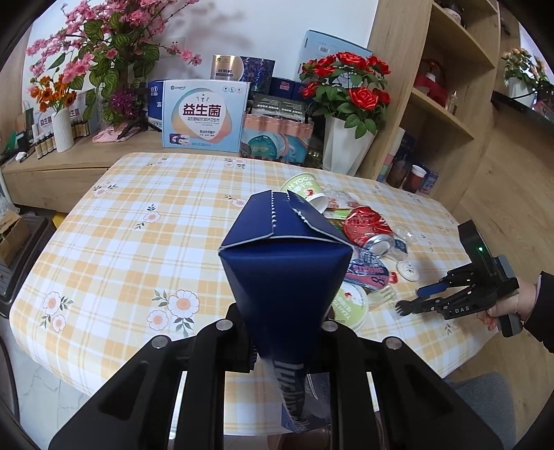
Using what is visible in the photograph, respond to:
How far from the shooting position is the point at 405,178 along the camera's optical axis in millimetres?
742

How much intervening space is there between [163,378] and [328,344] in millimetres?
61

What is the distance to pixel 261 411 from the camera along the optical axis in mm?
158

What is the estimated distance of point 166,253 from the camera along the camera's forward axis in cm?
28.0

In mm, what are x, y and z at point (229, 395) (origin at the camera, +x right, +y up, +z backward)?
(-47, -166, -164)

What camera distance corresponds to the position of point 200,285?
0.841 ft

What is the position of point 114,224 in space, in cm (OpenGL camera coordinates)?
(-28.1, 1.0, -29.4)

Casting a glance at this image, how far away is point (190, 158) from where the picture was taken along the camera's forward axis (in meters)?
0.517

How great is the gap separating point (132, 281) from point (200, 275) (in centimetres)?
9.8

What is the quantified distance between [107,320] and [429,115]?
4.344 ft

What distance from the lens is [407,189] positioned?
0.745m

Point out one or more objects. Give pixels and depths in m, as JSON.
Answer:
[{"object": "dark blue carton", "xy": [284, 262], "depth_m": 0.050}]

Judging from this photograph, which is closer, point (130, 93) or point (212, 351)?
point (212, 351)

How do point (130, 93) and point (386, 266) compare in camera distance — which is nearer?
point (386, 266)

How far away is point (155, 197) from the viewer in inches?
14.50

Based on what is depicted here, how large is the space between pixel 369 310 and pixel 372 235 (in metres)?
0.124

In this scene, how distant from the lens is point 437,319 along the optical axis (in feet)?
0.901

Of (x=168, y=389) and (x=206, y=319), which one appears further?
(x=206, y=319)
